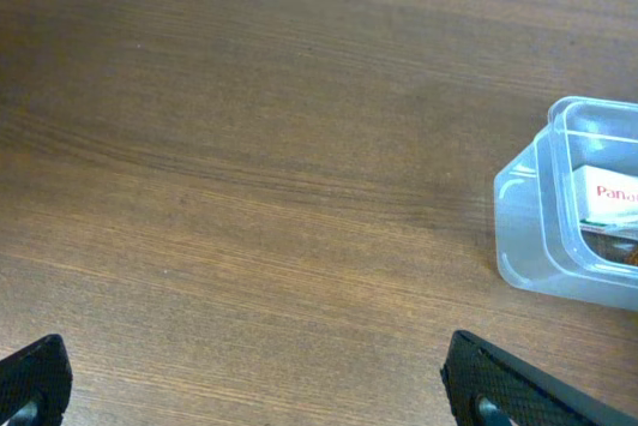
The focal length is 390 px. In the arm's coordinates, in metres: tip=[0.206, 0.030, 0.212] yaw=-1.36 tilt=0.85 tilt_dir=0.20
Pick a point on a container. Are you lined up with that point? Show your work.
Container: pixel (560, 259)
Going straight down, the gripper lands at: (255, 369)
Gap right in the image: about 0.205 m
Gap up in the image: about 0.070 m
Image right, in the arm's axes = (cos(yaw), sin(yaw)) = (cos(-1.36), sin(-1.36)) = (0.209, -0.978)
Image up, in the arm's axes = (-sin(yaw), cos(yaw)) = (0.978, 0.209)
Move = gap right * image right + gap up * image up = 0.205 * (0.209, -0.978) + 0.070 * (0.978, 0.209) = (0.111, -0.186) m
New position = tip + move = (0.206, 0.030) + (0.111, -0.186) = (0.317, -0.156) m
Length of the move = sqrt(0.111^2 + (-0.186)^2) = 0.217 m
Lined up (within 0.02 m)? 0.217 >= 0.02, so no
